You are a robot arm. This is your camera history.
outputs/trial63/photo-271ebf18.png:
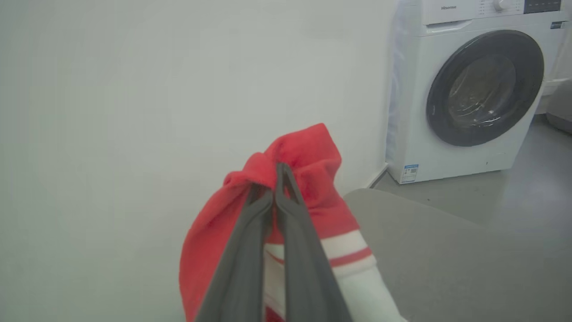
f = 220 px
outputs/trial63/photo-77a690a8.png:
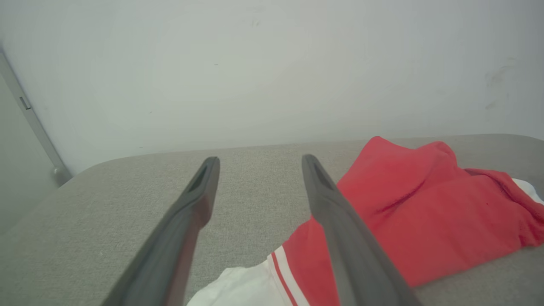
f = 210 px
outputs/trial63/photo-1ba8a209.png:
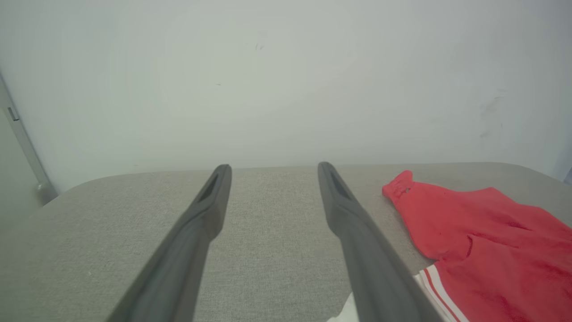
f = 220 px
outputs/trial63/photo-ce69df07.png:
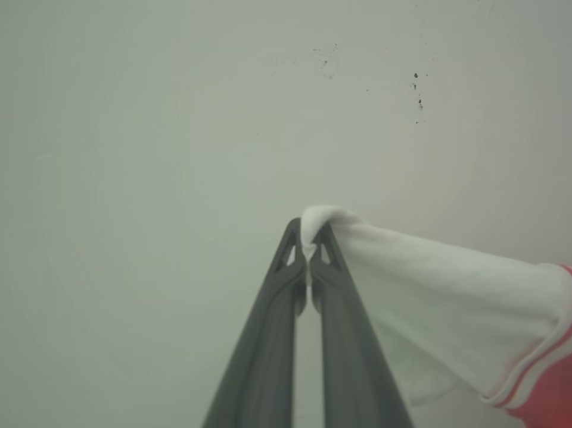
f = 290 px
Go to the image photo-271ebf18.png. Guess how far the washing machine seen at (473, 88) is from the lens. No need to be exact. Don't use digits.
Eighty-one centimetres

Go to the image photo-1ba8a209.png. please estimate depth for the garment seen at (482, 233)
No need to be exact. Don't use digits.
Twenty-seven centimetres

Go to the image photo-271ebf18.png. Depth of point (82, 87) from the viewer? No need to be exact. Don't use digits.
Thirty centimetres

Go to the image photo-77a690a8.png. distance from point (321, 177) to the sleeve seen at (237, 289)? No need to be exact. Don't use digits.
Sixteen centimetres

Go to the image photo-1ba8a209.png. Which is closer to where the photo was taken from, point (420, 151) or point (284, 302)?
Point (284, 302)

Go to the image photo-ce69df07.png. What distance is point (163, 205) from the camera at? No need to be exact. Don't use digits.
Thirty-two centimetres

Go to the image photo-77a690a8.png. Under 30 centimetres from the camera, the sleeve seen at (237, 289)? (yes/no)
Yes

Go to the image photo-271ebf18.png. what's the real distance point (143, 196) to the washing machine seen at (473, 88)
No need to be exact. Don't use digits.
One hundred twelve centimetres

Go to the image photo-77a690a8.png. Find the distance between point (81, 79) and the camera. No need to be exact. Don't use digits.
Fifty-three centimetres

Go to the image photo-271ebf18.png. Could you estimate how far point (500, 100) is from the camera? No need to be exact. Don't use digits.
Eighty-one centimetres

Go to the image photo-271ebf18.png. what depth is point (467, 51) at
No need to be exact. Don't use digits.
Sixty-nine centimetres

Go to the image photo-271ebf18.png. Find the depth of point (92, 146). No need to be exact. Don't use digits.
Thirty-three centimetres

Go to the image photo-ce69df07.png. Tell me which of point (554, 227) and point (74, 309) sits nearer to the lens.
Point (554, 227)

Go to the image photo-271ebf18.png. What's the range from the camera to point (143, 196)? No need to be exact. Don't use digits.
Thirty-nine centimetres

